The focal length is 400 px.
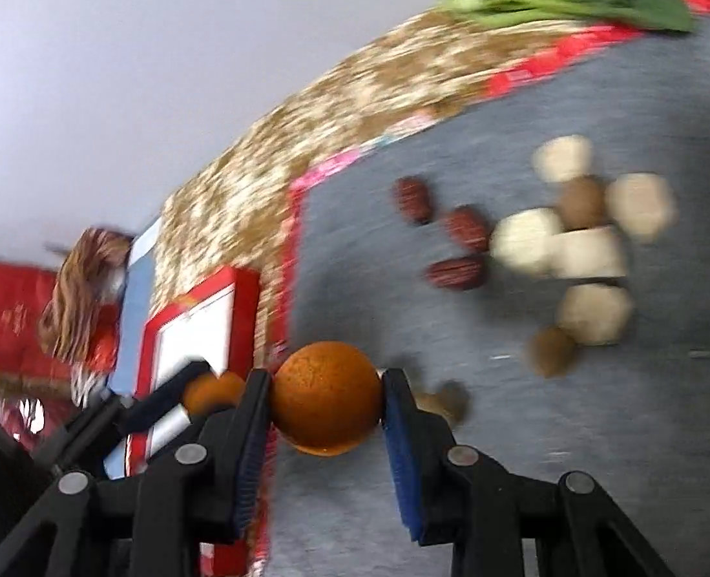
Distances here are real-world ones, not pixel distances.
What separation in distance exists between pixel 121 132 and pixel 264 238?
0.291 meters

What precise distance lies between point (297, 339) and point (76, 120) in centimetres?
43.3

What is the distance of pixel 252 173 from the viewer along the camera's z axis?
1.268 feet

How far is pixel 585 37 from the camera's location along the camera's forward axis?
151 millimetres

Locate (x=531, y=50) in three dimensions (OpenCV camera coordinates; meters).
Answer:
(0.104, -0.134, 0.182)

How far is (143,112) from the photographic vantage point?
399 millimetres

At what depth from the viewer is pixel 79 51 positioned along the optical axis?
0.950 ft

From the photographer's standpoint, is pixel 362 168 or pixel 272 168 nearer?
pixel 362 168

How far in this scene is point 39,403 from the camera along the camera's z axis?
0.772 m

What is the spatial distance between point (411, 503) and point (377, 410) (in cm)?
4.0

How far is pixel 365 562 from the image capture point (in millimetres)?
181

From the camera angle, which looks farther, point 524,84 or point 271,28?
point 271,28

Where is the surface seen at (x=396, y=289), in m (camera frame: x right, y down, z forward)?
(0.023, 0.001, 0.223)

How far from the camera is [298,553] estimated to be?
8.09 inches

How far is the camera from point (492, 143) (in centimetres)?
19.4

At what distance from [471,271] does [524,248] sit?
0.029 m

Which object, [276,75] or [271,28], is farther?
[276,75]

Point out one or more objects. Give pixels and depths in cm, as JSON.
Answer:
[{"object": "patterned tablecloth", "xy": [361, 82], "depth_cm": 29.5}]
